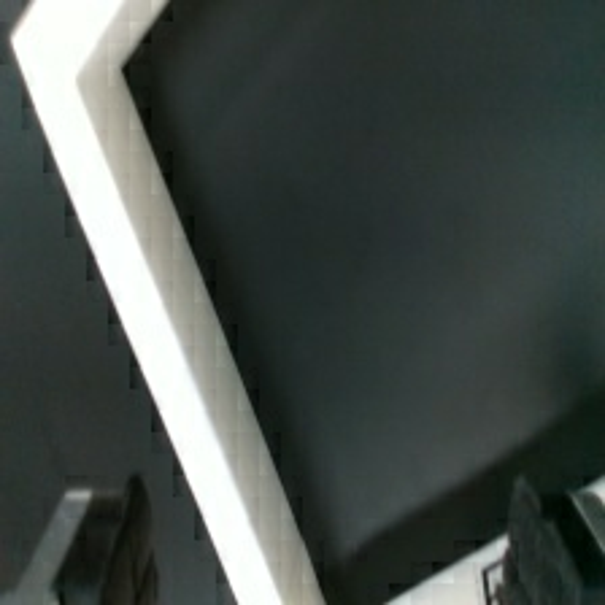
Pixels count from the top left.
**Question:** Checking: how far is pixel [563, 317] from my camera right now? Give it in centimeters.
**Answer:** About 17.0cm

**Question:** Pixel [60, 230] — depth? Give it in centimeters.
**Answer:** About 21.3cm

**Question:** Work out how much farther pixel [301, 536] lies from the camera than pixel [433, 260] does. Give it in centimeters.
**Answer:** About 4.2cm

